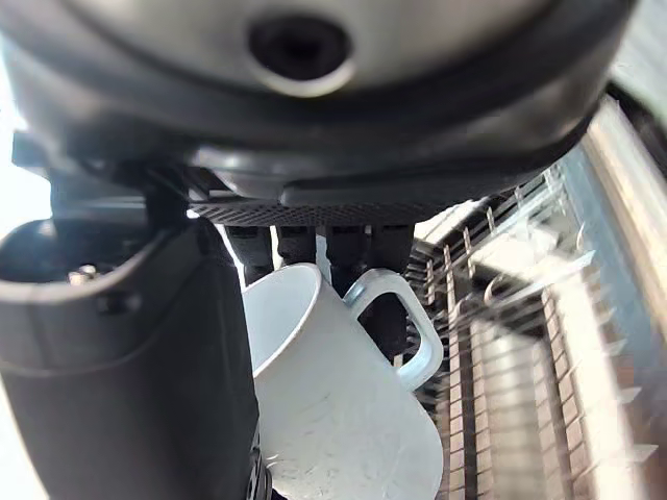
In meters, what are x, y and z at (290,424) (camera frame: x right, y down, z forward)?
(-0.012, 0.046, 0.089)

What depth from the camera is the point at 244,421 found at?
6.9cm

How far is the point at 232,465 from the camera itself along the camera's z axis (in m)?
0.067

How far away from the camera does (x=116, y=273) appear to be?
0.046m

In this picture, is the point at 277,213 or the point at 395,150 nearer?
the point at 395,150

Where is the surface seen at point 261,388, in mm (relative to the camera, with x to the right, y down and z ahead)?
(-19, 34, 84)

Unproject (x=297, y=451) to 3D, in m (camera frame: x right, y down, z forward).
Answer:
(-0.010, 0.055, 0.091)

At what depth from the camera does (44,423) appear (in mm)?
48

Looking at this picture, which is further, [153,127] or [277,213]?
[277,213]

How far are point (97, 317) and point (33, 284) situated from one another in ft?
0.035

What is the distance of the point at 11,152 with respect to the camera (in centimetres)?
5.0

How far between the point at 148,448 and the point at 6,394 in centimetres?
2.2

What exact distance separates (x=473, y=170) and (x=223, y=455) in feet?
0.250

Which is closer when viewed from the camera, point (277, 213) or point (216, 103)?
point (216, 103)

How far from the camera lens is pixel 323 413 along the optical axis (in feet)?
0.313

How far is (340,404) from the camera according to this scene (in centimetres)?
9.8

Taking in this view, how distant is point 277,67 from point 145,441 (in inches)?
2.45

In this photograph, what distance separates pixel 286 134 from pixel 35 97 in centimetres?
3.4

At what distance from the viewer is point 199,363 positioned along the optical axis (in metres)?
0.057

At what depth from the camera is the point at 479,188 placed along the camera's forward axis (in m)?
0.065
